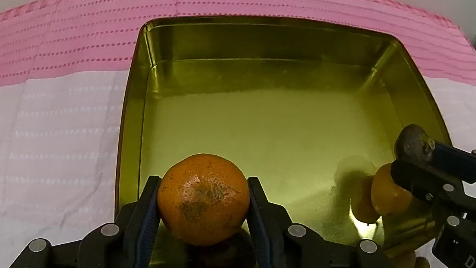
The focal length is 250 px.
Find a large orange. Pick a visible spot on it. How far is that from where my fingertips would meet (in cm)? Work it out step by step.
Where the fingertips would meet: pixel (201, 182), depth ≈ 13.1 cm
Large orange: pixel (204, 195), depth ≈ 9.5 cm
Forward = object depth - fingertip depth = 9.5 - 13.1 = -3.6 cm
Right of the fingertips ≈ 0.1 cm
Down from the fingertips ≈ -0.4 cm
Distance = sqrt(forward^2 + right^2 + down^2) = sqrt((-3.6)^2 + 0.1^2 + (-0.4)^2) = 3.6 cm
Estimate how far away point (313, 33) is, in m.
0.18
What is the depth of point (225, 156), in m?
0.17
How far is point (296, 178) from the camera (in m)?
0.16
